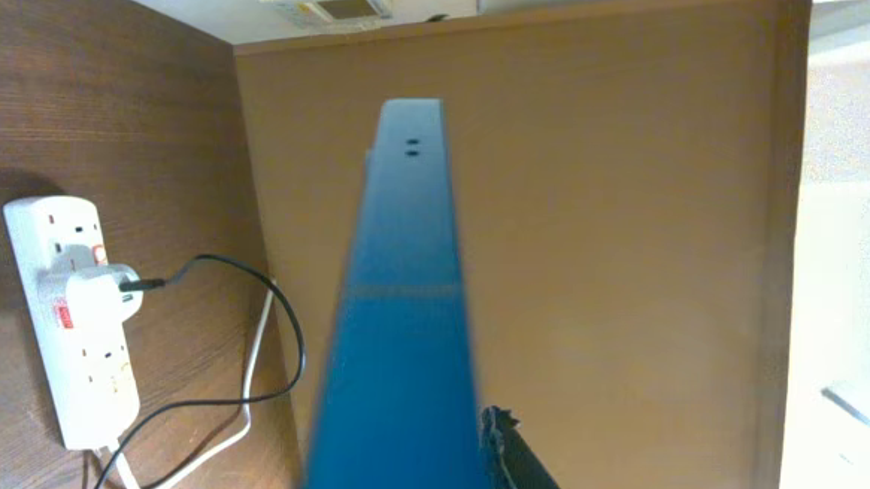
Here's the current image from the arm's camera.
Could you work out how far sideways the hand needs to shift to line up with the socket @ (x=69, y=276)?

left: 28.4 cm

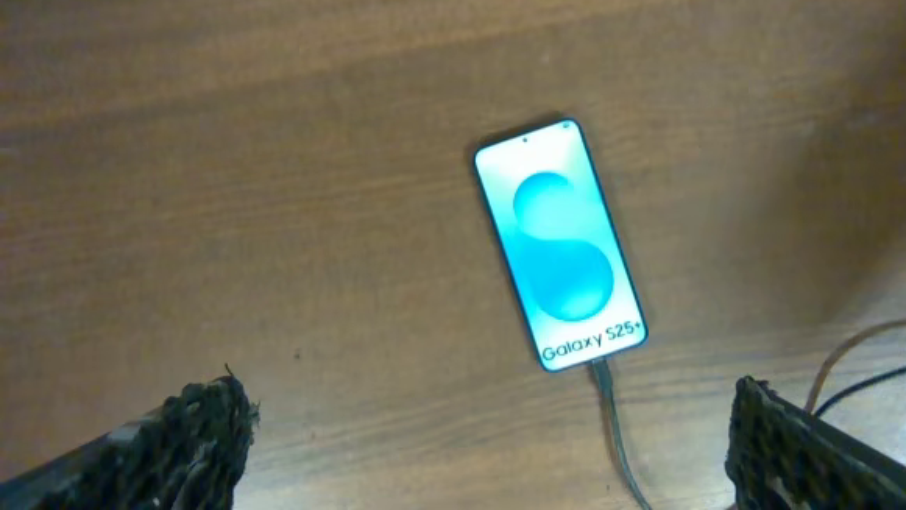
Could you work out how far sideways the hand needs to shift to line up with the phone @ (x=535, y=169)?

right: 2.3 cm

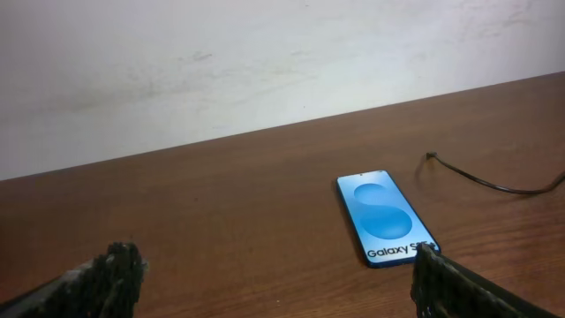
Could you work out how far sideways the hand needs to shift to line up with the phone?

right: 12.1 cm

